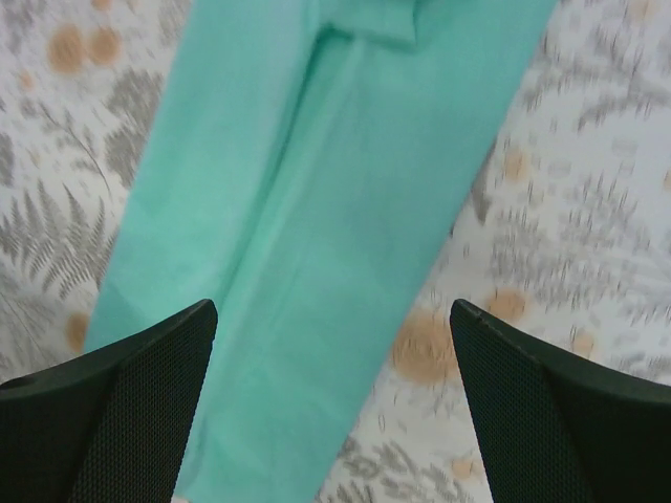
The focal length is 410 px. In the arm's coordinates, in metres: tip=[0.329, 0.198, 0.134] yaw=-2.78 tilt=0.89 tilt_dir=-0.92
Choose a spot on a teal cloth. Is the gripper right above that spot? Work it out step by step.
Teal cloth: at (325, 130)
Going straight down, the gripper lands at: (396, 280)
Offset right in the picture ~ -0.047 m
Offset up in the picture ~ 0.097 m
Picture right, in the arm's axes = (cos(yaw), sin(yaw)) = (cos(-2.78), sin(-2.78)) = (-0.935, -0.354)
Picture up, in the arm's axes = (-sin(yaw), cos(yaw)) = (0.354, -0.935)
Move = offset right * picture right + offset up * picture up = -0.047 * (-0.935, -0.354) + 0.097 * (0.354, -0.935) = (0.078, -0.074) m
New position = tip + move = (0.329, 0.198) + (0.078, -0.074) = (0.407, 0.124) m
Length of the move = sqrt(0.078**2 + (-0.074)**2) = 0.108 m
Lined up (within 0.02 m)? 0.108 >= 0.02, so no
